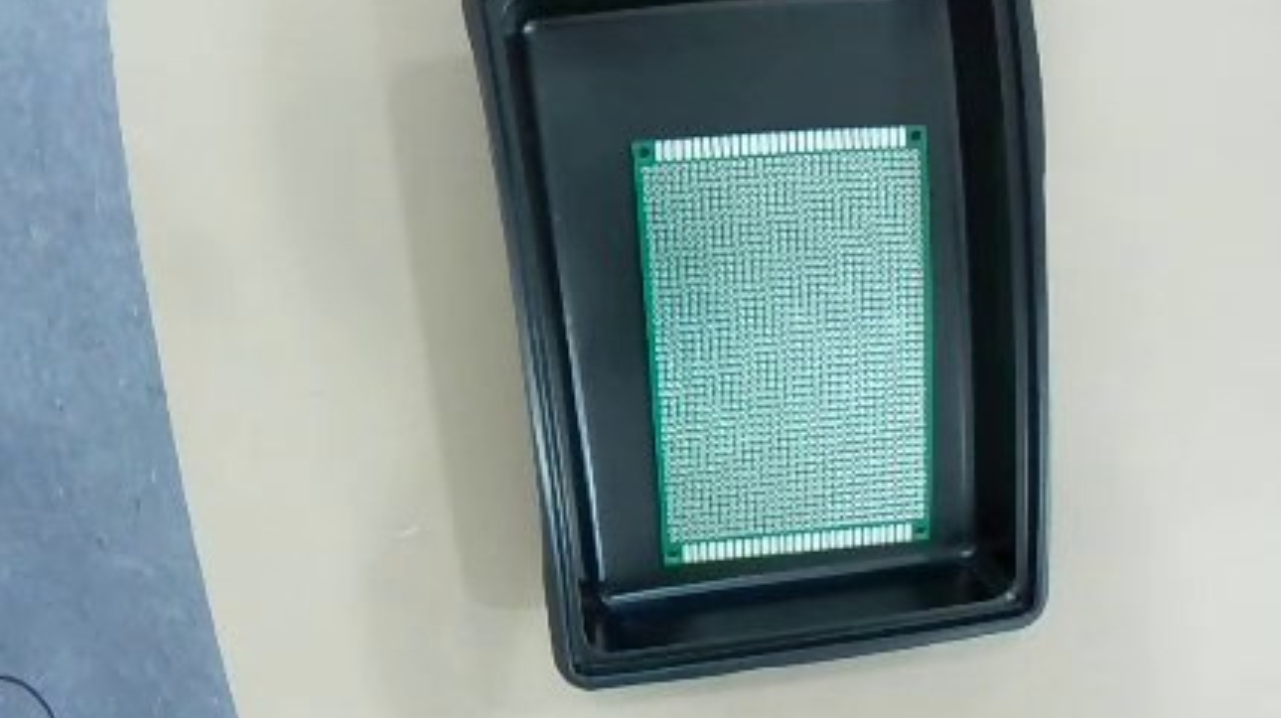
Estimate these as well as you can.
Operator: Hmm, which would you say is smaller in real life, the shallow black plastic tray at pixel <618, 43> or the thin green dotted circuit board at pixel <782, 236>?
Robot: The thin green dotted circuit board.
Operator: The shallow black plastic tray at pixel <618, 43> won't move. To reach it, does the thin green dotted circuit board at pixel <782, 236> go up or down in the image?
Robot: Up.
